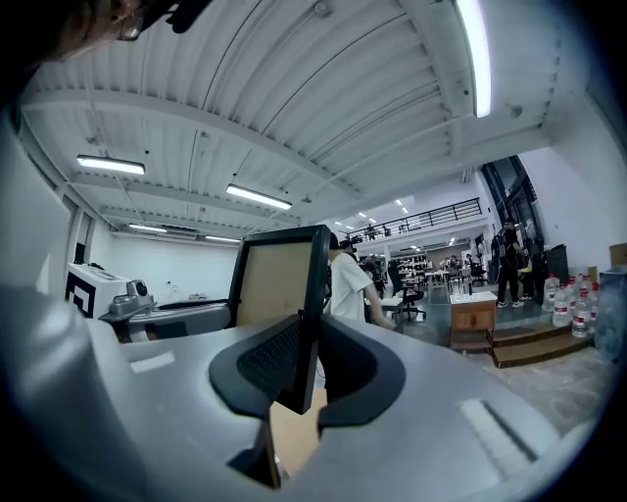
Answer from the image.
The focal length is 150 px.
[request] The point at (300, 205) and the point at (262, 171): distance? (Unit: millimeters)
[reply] 1400 mm
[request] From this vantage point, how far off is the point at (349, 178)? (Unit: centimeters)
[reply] 253.1 cm
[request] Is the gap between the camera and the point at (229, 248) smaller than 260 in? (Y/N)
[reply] Y
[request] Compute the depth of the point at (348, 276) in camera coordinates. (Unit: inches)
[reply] 43.2 in
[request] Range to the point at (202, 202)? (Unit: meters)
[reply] 2.623 m
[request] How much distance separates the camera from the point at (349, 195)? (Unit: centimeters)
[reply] 270.3 cm
